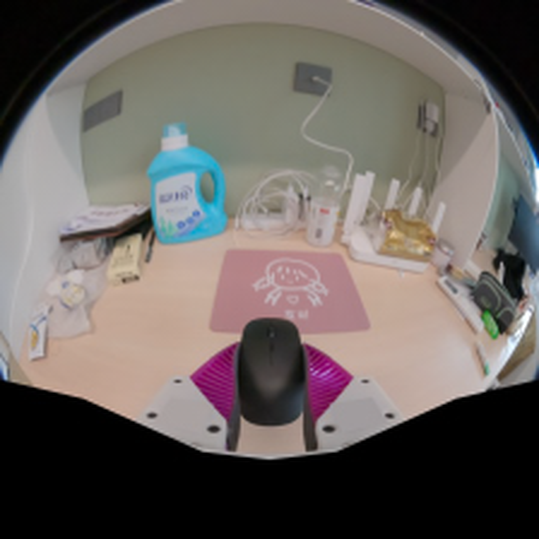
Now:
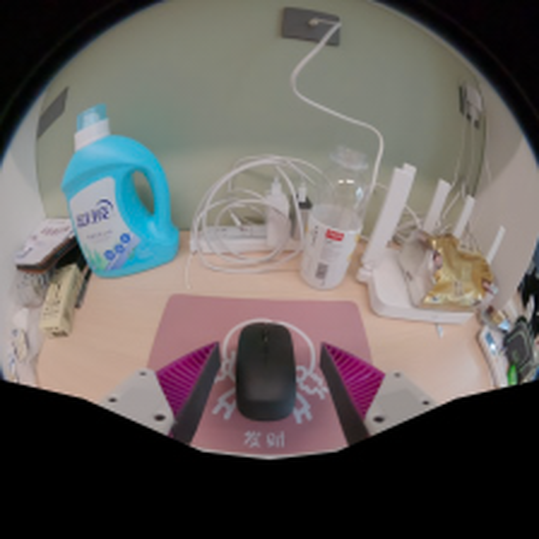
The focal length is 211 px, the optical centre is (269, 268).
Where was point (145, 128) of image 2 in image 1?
[204, 144]
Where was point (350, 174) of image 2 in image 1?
[331, 180]
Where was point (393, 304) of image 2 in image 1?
[362, 251]
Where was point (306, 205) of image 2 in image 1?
[308, 199]
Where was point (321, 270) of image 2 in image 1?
[318, 233]
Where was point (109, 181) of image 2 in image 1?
[192, 175]
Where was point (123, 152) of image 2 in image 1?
[202, 159]
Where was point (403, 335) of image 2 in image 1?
[372, 272]
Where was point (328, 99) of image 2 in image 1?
[321, 134]
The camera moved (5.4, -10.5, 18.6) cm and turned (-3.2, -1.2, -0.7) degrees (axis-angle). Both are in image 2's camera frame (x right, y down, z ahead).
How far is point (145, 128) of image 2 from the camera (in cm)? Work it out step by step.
In image 1: (204, 144)
Lens distortion: too large to triangulate
Depth ≈ 23.8 cm
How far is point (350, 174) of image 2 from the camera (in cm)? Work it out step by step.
In image 1: (331, 180)
Lens distortion: too large to triangulate
Depth ≈ 18.7 cm
